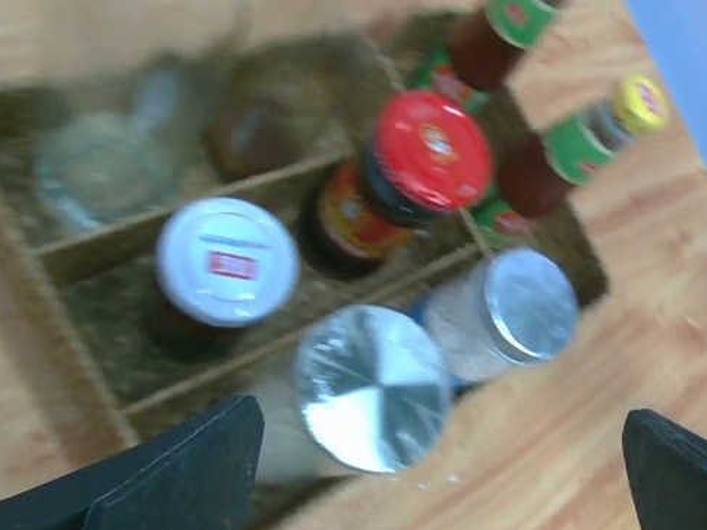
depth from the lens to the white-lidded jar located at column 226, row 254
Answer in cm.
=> 29.4
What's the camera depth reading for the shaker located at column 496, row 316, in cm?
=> 30.1
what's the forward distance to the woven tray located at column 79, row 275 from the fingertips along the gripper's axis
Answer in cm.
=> 15.8
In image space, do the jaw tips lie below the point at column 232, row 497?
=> no
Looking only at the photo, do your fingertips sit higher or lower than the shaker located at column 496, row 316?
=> lower
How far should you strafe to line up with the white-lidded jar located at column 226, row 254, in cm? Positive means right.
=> -10.2
